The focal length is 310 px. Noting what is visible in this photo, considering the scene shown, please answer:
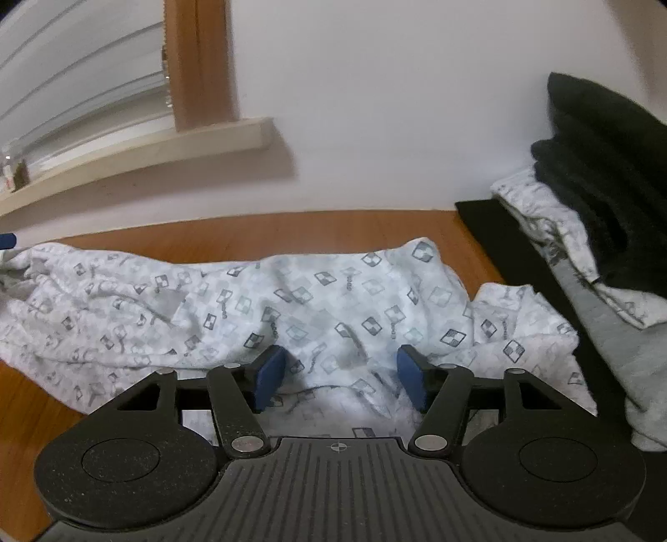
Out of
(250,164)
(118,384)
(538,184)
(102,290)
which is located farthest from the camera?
(250,164)

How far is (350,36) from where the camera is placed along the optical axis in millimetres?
247

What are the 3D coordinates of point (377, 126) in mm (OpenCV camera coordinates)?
(43, -159, 304)

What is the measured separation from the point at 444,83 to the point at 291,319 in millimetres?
292

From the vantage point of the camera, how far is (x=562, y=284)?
200mm

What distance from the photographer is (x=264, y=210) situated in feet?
1.179

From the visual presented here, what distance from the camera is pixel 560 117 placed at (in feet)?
0.783

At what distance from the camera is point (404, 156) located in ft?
1.055

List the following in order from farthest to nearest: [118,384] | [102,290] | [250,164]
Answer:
[250,164]
[102,290]
[118,384]

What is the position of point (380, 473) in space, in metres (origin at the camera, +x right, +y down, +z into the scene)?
(0.008, 0.035, 0.047)

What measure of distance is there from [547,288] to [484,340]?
125 mm

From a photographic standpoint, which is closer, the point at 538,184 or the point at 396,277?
the point at 396,277

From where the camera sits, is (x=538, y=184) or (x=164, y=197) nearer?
(x=538, y=184)

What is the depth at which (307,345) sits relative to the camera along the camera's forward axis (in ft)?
0.434

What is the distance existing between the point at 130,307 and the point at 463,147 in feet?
1.132

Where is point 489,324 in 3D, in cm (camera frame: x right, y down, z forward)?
(7.0, 2.2, 13.2)

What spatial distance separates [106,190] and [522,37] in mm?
560

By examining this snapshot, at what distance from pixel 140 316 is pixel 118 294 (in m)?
0.027

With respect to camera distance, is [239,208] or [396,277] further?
[239,208]

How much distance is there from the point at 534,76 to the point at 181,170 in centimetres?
43.5

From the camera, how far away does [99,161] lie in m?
0.276

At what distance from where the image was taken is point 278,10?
8.94 inches

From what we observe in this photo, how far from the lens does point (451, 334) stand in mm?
131
